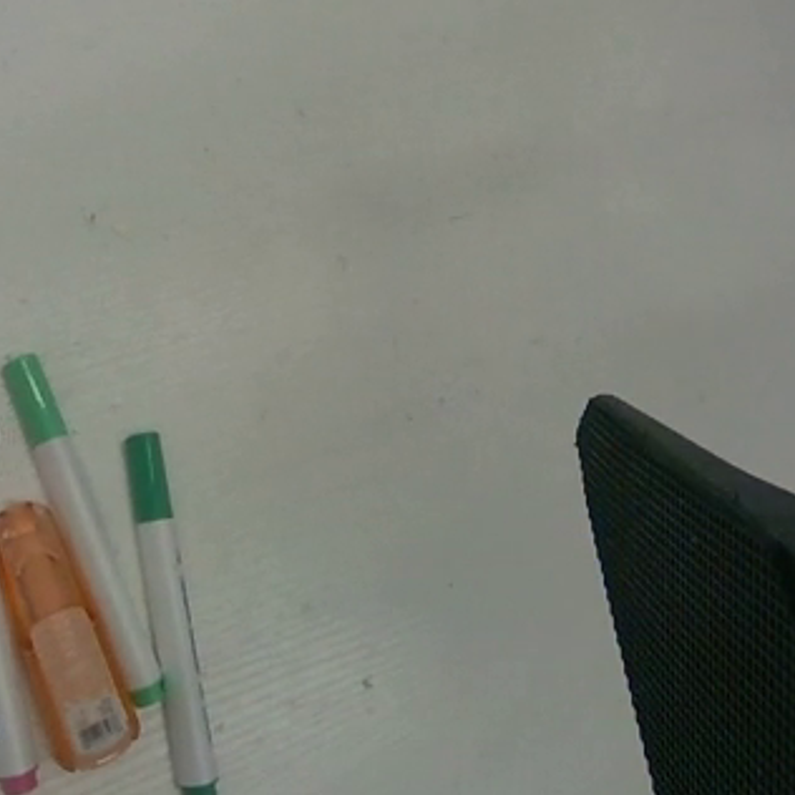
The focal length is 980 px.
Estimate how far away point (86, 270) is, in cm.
35.4
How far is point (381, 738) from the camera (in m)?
0.353
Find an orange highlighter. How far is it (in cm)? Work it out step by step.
Position in the image: (79, 693)
Edges: (17, 504), (103, 764)
Apparent size = √((103 - 17)² + (764 - 504)²) = 274 px
Real size ≈ 8.5 cm
Distance from the camera = focal length · real size / apparent size = 980 · 8.5 / 274 = 30.4 cm
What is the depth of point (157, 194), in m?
0.373
